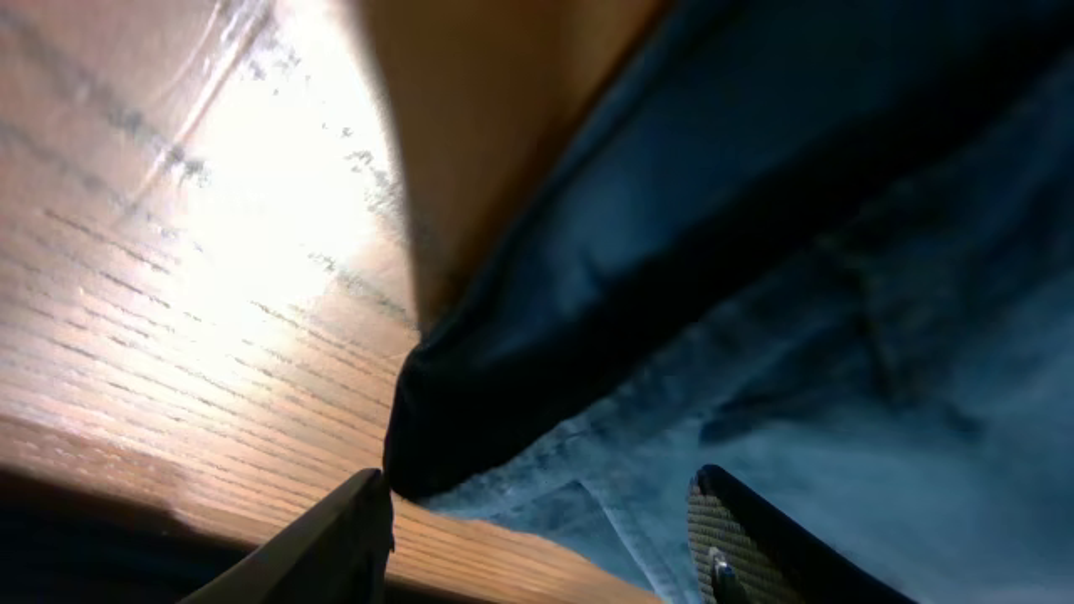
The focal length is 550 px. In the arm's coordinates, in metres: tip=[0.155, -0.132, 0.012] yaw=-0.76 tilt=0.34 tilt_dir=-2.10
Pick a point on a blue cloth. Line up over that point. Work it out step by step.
Blue cloth: pixel (796, 225)
Spot straight below the gripper: (530, 424)
Gap right in the image ≈ 0.045 m
Gap up in the image ≈ 0.036 m
Image right, in the arm's axes = (cos(yaw), sin(yaw)) = (cos(-0.76), sin(-0.76)) = (0.725, -0.689)
Image up, in the arm's axes = (-sin(yaw), cos(yaw)) = (0.689, 0.725)
Move = gap right × image right + gap up × image up = 0.045 × (0.725, -0.689) + 0.036 × (0.689, 0.725) = (0.057, -0.005) m
Target = tip + move = (0.155, -0.132) + (0.057, -0.005) = (0.212, -0.137) m
Length of the move = √(0.057² + (-0.005)²) = 0.057 m
Lined up before moving (within 0.02 m)? 0.057 ≥ 0.02, so no
